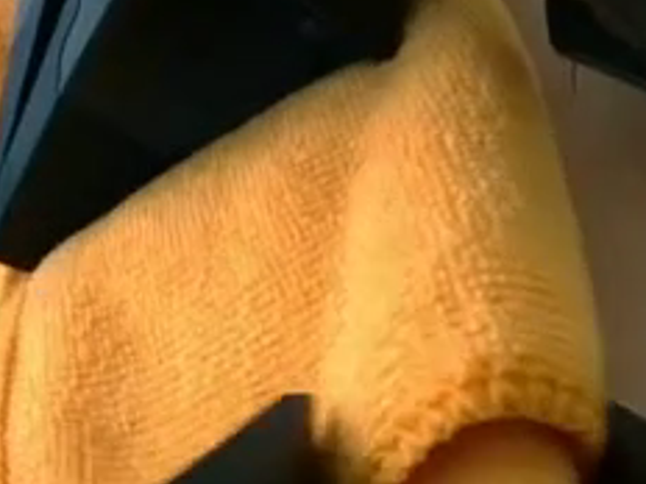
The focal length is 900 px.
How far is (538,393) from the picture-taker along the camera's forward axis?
0.086 meters

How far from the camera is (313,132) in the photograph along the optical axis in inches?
5.22

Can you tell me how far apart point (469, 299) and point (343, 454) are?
0.068ft

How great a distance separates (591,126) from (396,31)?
3.2 centimetres

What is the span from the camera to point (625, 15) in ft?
0.366

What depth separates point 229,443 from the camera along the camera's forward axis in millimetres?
88

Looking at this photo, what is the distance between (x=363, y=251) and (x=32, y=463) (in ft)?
0.182

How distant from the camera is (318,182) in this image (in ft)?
0.412

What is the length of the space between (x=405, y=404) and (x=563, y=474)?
0.017m

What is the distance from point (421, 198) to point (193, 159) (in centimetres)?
5.2

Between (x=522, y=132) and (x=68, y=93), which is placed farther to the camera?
(x=68, y=93)

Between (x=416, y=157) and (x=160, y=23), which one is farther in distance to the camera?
(x=160, y=23)

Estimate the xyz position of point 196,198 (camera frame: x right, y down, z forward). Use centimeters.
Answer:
(-1.9, -0.6, 13.8)

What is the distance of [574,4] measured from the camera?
0.428 ft

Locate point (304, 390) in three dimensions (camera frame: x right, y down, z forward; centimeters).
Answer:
(-0.2, 1.8, 10.9)

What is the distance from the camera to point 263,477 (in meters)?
0.079

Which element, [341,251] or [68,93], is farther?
[68,93]

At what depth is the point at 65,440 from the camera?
12.4 cm

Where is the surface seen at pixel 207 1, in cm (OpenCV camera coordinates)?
(-1.7, -3.6, 13.8)

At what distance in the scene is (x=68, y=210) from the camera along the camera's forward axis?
15.3cm

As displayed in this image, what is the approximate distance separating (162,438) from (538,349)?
54 millimetres
